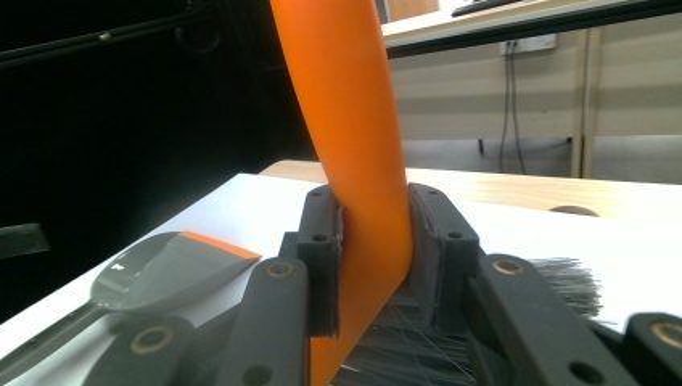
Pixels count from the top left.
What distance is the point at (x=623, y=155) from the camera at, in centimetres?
I'd estimate 139.8 cm.
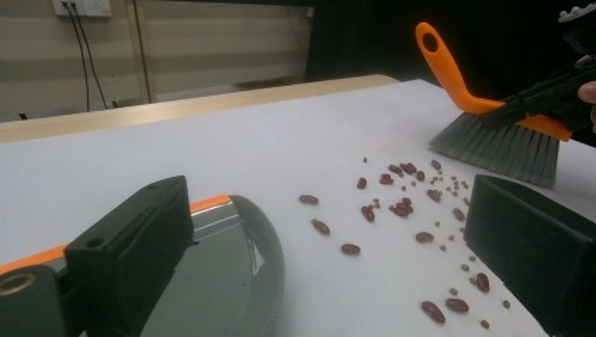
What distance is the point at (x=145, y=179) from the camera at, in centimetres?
I'd estimate 28.4 cm.
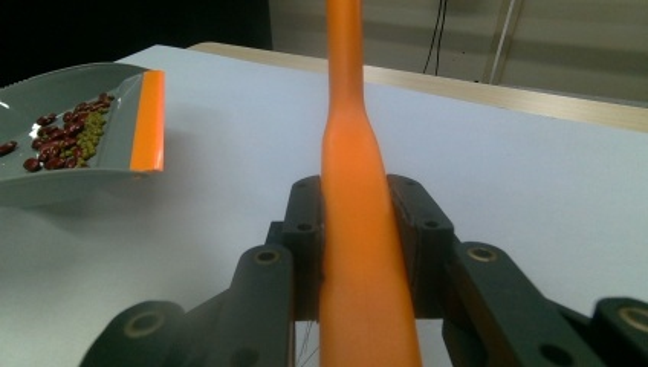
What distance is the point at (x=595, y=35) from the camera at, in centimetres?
I'd estimate 108.9 cm.
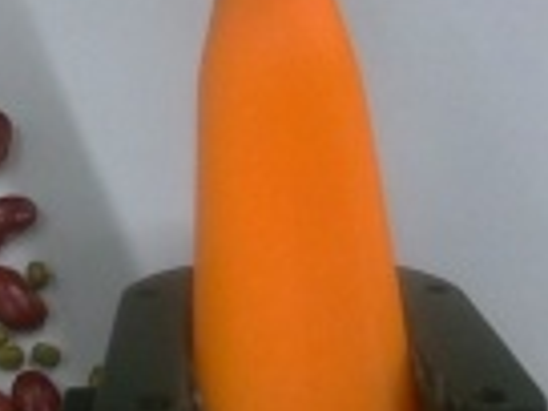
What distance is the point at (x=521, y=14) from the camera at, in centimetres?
I'd estimate 26.5 cm.
